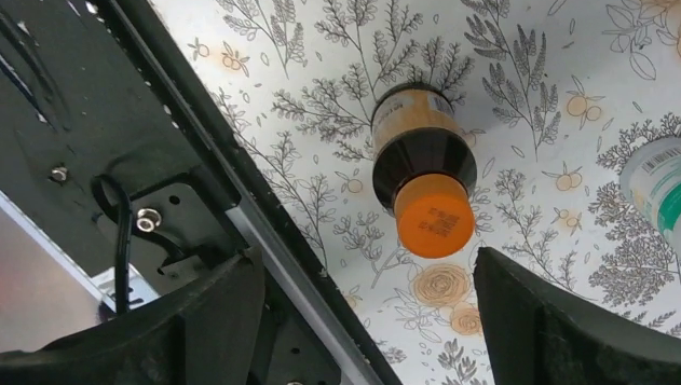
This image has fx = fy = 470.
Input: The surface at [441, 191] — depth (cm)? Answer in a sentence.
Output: Seen from the camera, the surface at [441, 191] lies at a depth of 16.4 cm.
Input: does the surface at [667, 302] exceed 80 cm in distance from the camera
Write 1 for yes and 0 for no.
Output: 0
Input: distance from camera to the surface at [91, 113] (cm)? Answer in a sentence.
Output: The distance from the camera to the surface at [91, 113] is 25.6 cm.
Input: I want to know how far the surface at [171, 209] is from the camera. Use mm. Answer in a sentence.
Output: From where the picture was taken, the surface at [171, 209] is about 282 mm away.
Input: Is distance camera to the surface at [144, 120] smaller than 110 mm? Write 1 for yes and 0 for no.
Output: 0
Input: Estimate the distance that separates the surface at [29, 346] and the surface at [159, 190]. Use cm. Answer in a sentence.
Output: distance from the surface at [29, 346] to the surface at [159, 190] is roughly 19.0 cm
